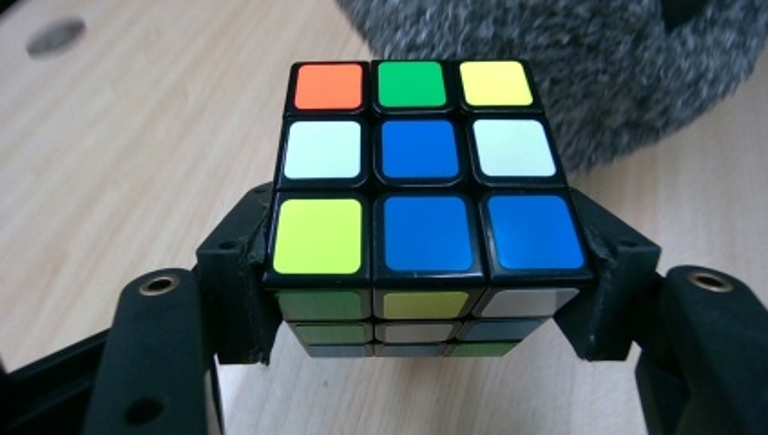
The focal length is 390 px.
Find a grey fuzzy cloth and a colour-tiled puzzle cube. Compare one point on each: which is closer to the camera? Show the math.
Grey fuzzy cloth: at (631, 77), depth ≈ 12.1 cm
Colour-tiled puzzle cube: at (428, 261), depth ≈ 7.0 cm
Comparison: 7.0 < 12.1
Answer: colour-tiled puzzle cube
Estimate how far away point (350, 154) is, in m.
0.080
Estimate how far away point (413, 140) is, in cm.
8.2
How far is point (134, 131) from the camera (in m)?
0.246
